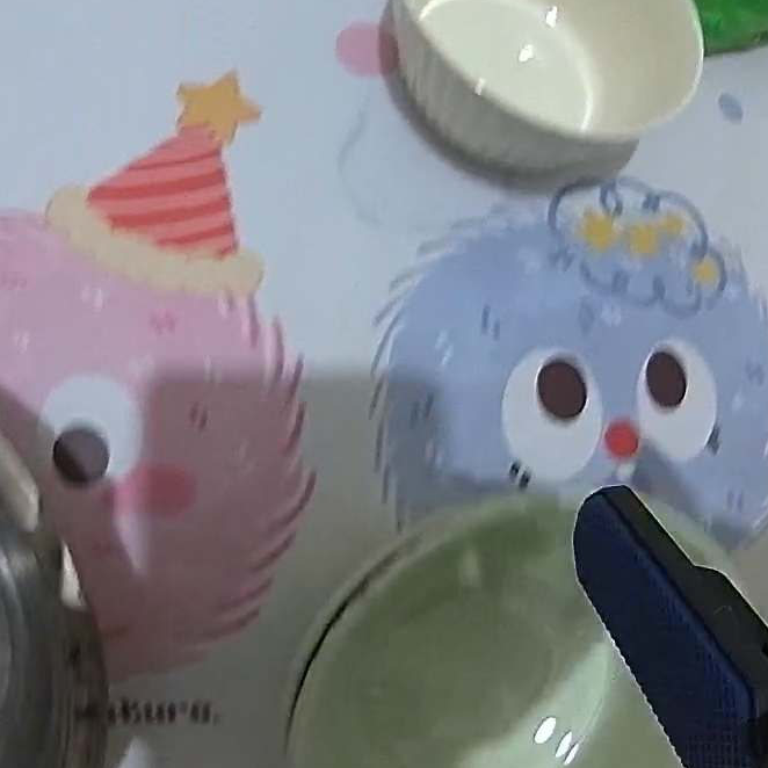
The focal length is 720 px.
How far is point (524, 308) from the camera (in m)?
0.245
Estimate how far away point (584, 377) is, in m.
0.240
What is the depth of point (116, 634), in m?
0.205
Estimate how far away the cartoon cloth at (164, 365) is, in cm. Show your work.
True span ≈ 14.0 cm
Edges: (49, 203), (290, 542)
Span in the image = sqrt((290 - 49)^2 + (542 - 203)^2) = 416 px
Depth = focal length * true span / span in the image = 720 * 14.0 / 416 = 24.2 cm
